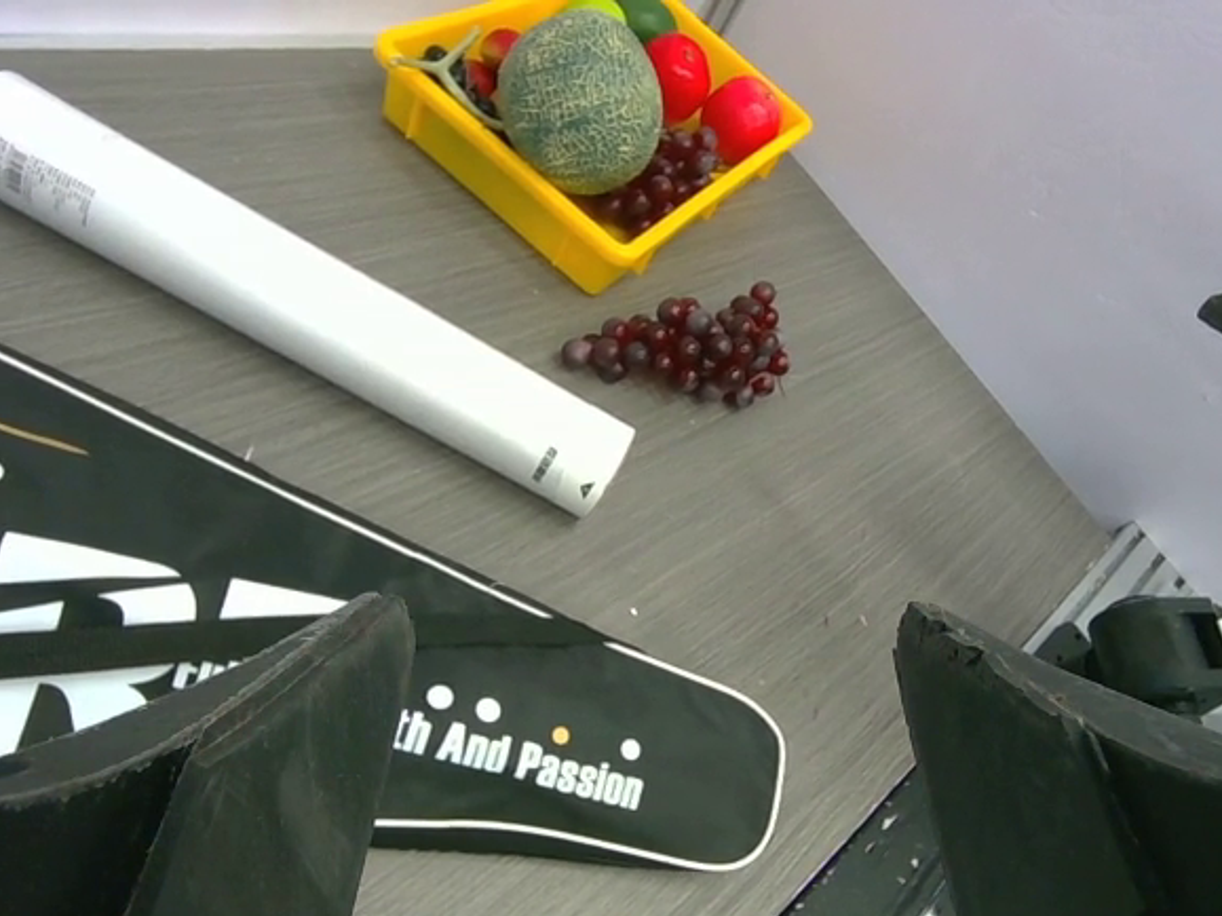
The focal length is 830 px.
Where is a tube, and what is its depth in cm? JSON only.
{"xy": [66, 169], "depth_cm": 42.7}
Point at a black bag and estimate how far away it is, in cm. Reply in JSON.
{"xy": [155, 560], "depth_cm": 36.7}
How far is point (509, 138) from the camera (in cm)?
58.4
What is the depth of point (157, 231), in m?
0.441
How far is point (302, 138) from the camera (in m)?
0.587
